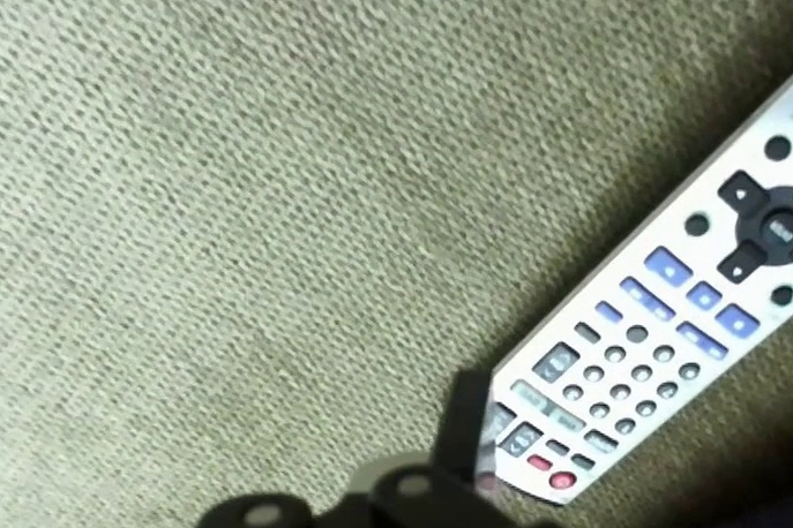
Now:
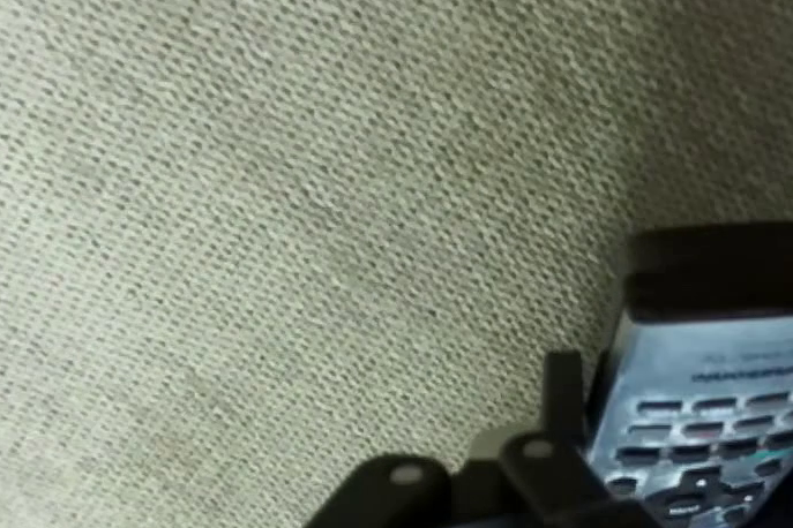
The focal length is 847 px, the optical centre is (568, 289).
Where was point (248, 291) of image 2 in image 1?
[330, 255]
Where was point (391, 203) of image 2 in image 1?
[491, 175]
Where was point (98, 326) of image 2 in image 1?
[165, 284]
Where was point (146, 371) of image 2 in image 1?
[211, 331]
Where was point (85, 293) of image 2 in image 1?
[155, 249]
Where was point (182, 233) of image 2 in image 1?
[267, 193]
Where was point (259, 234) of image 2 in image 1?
[348, 199]
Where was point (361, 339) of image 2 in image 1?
[441, 308]
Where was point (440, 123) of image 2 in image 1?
[552, 97]
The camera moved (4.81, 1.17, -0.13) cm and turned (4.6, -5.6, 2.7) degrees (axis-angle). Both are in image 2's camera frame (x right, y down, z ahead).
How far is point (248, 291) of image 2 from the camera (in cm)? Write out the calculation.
In image 1: (330, 255)
Lens distortion: small
With the camera's turn undone = (330, 255) rotated by (-4.6, 5.6, -2.7) degrees = (417, 332)
Disparity in x = 417 - 248 = 169 px
Pixels from centre = 417 - 568 = -151 px
Depth = (focal length * move right - pixels from centre * move ahead) / disparity = (847 * 4.81 - (-151) * (-0.13)) / 169 = (4074.07 - 19.63) / 169 = 4054.44 / 169 = 24.0 cm
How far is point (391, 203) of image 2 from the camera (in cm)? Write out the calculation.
In image 1: (491, 175)
Lens distortion: small
With the camera's turn undone = (491, 175) rotated by (-4.6, 5.6, -2.7) degrees = (571, 246)
Disparity in x = 571 - 391 = 180 px
Pixels from centre = 571 - 568 = 3 px
Depth = (focal length * move right - pixels from centre * move ahead) / disparity = (847 * 4.81 - 3 * (-0.13)) / 180 = (4074.07 - (-0.39)) / 180 = 4074.46 / 180 = 22.6 cm
